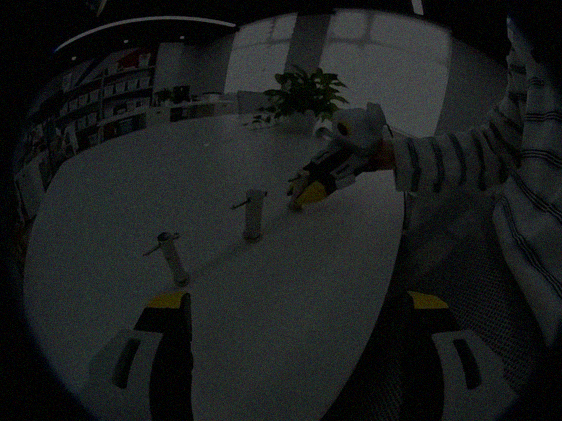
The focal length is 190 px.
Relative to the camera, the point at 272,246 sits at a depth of 23 centimetres.
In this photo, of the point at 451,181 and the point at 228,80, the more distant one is the point at 228,80.
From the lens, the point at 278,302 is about 17 centimetres away.
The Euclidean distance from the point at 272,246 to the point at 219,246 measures 7 centimetres.
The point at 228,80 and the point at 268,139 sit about 400 centimetres from each other.
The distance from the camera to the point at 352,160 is 28 centimetres.
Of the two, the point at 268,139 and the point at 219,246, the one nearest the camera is the point at 219,246.
